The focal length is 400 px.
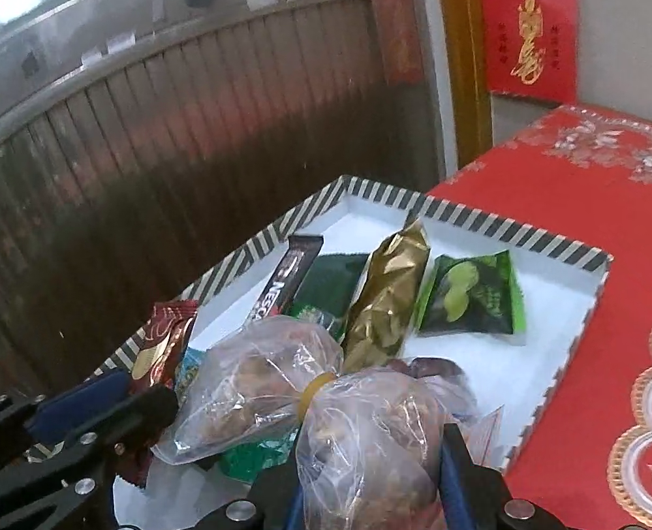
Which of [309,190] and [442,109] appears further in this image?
[442,109]

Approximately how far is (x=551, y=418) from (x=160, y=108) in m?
0.436

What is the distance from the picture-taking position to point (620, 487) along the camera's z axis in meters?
0.128

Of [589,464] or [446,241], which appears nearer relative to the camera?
[589,464]

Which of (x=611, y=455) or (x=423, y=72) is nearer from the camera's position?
(x=611, y=455)

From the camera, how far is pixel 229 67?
41.4 cm

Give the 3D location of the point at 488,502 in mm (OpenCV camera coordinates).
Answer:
(34, 50, 70)

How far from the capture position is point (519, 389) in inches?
7.31

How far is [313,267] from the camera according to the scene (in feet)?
0.973

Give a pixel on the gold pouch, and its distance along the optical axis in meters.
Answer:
[389, 299], 0.219 meters

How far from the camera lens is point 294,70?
1.543ft

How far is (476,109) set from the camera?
0.675 metres

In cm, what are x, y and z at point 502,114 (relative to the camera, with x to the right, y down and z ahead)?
(32.3, -30.1, 68.1)

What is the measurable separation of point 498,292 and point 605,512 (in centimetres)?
13.3

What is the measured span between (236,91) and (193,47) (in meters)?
0.078

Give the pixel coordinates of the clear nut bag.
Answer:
(366, 456)

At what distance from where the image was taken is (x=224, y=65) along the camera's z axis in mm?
409

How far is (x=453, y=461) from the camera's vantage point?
8.9 centimetres

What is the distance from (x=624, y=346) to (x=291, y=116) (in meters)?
0.448
